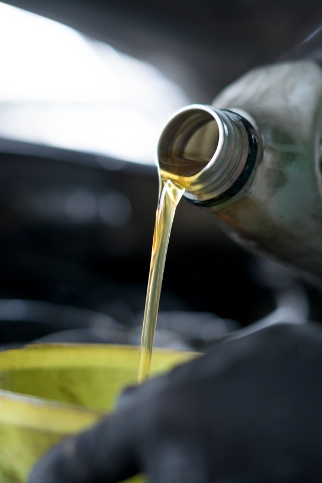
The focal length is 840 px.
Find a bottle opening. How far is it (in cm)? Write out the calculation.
Location: (188, 142)
Endpoints: (170, 173), (208, 111)
Size in the image = sqrt((208 - 170)**2 + (173 - 111)**2) = 73 px
Physical size ~ 3.7 cm
Depth = focal length * physical size / size in the image = 840 * 3.7 / 73 = 42.6 cm
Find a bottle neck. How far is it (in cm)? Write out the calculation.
Location: (208, 153)
Endpoints: (175, 113), (238, 190)
Size in the image = sqrt((238 - 175)**2 + (190 - 113)**2) = 99 px
Physical size ~ 4.8 cm
Depth = focal length * physical size / size in the image = 840 * 4.8 / 99 = 40.7 cm
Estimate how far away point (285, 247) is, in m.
0.435
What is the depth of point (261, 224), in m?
0.426
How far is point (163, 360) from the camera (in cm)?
43.5
